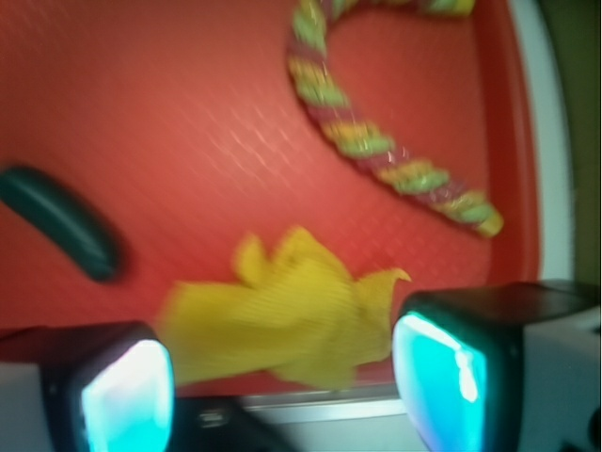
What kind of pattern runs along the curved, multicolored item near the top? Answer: Twisted spiral stripes
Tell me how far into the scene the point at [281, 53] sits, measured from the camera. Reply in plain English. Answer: The point at [281, 53] has a depth from the camera of 6.8 inches.
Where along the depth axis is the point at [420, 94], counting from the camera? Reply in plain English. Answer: The distance from the camera to the point at [420, 94] comes out to 7.1 inches.
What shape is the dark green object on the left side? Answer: Oblong with rounded ends
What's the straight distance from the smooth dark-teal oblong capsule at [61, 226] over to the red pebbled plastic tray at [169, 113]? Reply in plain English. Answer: The vector from the smooth dark-teal oblong capsule at [61, 226] to the red pebbled plastic tray at [169, 113] has a length of 3.2 inches.
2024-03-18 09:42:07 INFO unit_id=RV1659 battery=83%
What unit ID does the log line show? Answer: The log line shows the unit ID RV1659.
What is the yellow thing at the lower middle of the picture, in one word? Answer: Cloth
